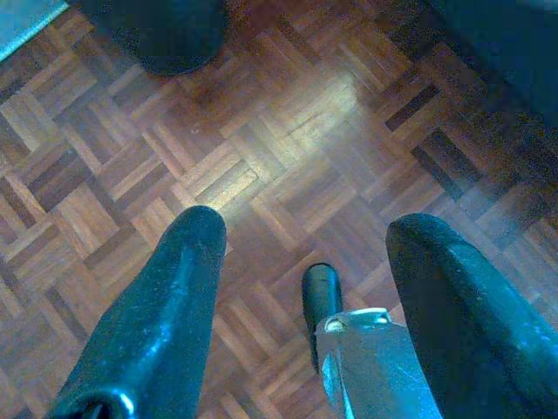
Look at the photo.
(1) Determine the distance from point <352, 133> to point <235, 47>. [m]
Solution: Straight line: 0.296 meters.
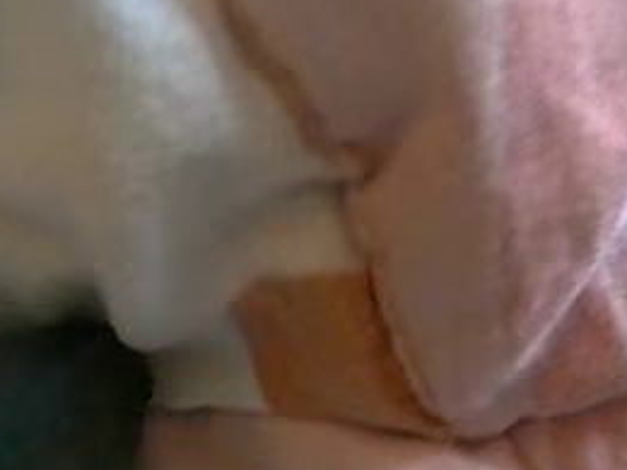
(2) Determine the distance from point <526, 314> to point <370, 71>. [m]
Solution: Straight line: 0.021 meters.
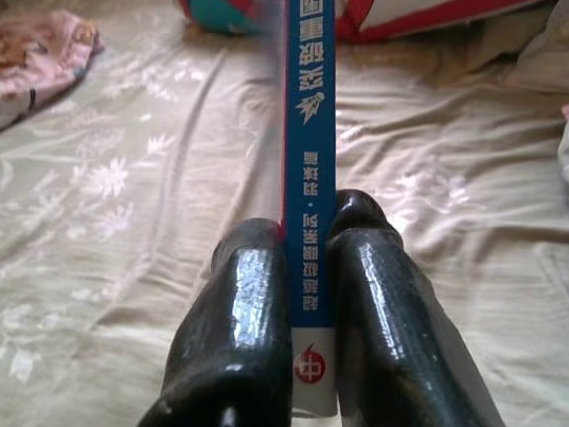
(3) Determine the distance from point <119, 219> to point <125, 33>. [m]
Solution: Straight line: 0.686 meters.
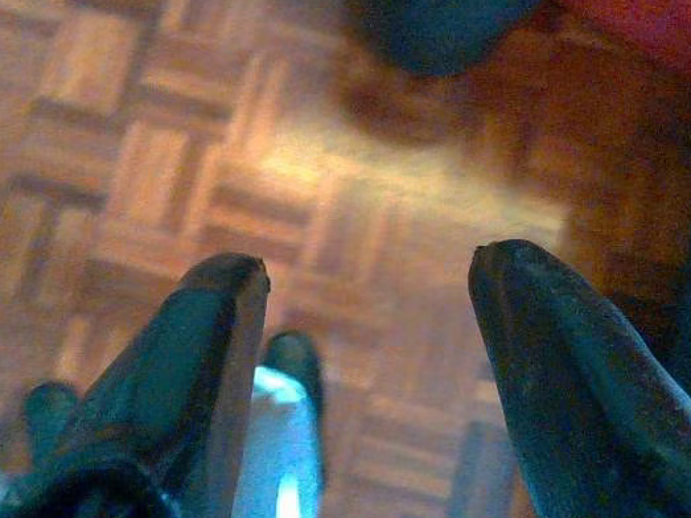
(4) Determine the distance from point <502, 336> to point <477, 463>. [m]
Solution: Straight line: 0.636 meters.
